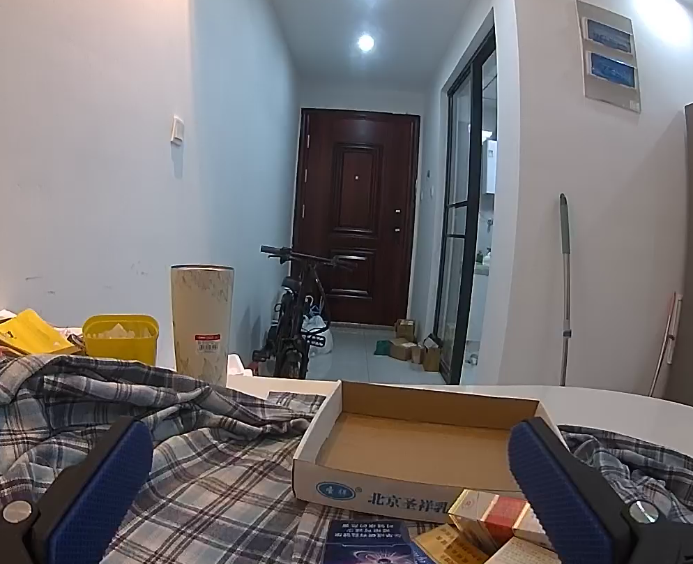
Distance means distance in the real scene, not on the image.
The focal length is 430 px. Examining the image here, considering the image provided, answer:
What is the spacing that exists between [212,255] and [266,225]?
1167 mm

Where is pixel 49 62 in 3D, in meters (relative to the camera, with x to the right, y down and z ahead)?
(-0.592, -0.451, 0.627)

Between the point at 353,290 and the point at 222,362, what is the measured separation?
384.7cm

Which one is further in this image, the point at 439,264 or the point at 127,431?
the point at 439,264

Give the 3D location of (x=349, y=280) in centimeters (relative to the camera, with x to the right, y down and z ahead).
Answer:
(3.2, -1.8, 435.7)

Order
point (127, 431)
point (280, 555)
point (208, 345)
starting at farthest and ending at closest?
point (208, 345)
point (280, 555)
point (127, 431)

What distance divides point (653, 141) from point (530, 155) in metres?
0.695

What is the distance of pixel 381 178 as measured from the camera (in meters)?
4.244

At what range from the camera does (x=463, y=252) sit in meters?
2.716

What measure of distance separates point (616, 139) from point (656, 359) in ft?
3.361

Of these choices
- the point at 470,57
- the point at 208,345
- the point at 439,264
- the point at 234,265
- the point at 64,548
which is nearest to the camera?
the point at 64,548

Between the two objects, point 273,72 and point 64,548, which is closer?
point 64,548

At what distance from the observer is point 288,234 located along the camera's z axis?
412.9 centimetres

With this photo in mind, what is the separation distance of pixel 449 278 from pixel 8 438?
117.74 inches

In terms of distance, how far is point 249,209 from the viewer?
2.531 metres

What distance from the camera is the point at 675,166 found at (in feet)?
5.016

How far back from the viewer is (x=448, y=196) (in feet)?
10.648

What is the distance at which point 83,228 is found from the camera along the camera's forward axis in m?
0.861

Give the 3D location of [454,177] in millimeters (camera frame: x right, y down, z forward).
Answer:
(805, -774, 3049)

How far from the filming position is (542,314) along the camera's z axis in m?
1.608

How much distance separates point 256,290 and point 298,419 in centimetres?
250.1

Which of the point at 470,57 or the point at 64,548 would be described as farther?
the point at 470,57

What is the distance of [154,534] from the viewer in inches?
9.70
